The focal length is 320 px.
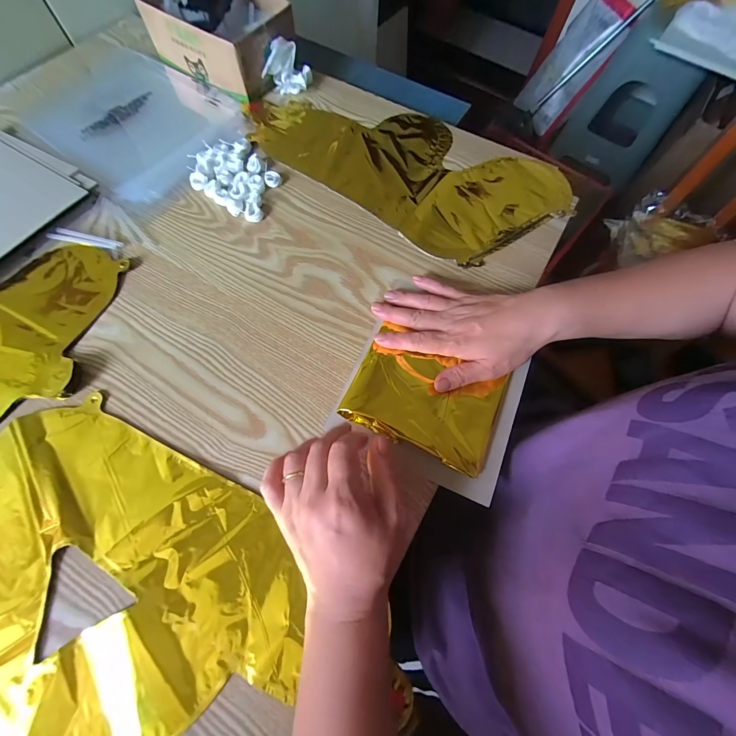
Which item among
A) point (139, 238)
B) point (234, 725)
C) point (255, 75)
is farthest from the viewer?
point (255, 75)

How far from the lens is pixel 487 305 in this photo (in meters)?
0.320

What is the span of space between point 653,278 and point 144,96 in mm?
697

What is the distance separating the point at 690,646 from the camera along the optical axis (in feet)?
0.434

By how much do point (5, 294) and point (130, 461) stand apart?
0.255 m

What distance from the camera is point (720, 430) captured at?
176 mm

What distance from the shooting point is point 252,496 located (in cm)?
28.6

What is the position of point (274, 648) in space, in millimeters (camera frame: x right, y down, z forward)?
(-71, 212, 246)

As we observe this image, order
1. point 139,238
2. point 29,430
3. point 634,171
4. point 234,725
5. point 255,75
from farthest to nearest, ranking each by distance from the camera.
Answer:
point 634,171 → point 255,75 → point 139,238 → point 29,430 → point 234,725

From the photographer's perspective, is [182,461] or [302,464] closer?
[302,464]

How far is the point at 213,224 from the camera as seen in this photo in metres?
0.403

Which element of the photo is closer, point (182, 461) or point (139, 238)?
point (182, 461)

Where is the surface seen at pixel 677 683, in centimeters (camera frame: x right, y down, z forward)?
(12.3, 12.5, 12.9)

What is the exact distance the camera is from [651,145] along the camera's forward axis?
56.42 inches

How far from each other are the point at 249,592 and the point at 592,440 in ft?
0.956

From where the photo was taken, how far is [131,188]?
16.45 inches

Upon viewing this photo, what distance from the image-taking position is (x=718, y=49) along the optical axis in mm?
1199

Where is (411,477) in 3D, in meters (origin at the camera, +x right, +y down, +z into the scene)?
(0.039, 0.100, 0.295)

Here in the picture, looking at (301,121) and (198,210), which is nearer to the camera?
(198,210)

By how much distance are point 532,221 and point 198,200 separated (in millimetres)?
426

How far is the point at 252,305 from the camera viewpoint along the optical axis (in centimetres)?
36.0

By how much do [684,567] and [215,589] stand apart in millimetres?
302

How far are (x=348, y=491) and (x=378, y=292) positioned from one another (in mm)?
230
